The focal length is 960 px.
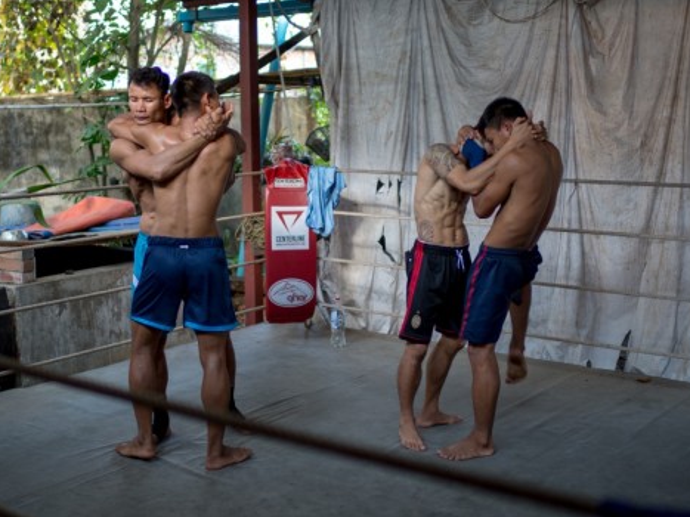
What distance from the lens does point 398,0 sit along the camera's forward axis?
6516mm

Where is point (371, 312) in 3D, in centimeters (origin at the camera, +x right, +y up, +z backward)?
(17, -35, -630)

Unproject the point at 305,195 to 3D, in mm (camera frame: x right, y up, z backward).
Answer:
(-263, 413, -6324)

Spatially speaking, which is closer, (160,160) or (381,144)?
(160,160)

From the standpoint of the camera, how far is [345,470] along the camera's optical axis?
4.01 metres

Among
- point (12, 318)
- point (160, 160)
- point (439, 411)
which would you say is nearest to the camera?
point (160, 160)

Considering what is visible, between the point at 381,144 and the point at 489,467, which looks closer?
the point at 489,467

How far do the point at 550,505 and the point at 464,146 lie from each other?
323 cm

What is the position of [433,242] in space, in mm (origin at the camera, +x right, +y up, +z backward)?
(400, 70, -4373)

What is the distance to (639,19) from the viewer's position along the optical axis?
18.7ft

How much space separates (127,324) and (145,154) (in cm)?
329

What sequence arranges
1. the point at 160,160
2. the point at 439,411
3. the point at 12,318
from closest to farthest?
the point at 160,160 → the point at 439,411 → the point at 12,318

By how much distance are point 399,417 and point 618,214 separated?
6.84 feet

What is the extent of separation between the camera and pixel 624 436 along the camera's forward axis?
454 centimetres

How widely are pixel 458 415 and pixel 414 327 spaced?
0.73 meters

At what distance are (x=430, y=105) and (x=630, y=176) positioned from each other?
142cm

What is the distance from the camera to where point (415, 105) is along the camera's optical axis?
656 cm

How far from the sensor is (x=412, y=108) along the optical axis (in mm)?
6576

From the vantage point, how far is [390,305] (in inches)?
267

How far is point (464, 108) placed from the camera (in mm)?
6349

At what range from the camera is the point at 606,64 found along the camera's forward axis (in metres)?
5.82

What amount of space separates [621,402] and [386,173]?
226cm
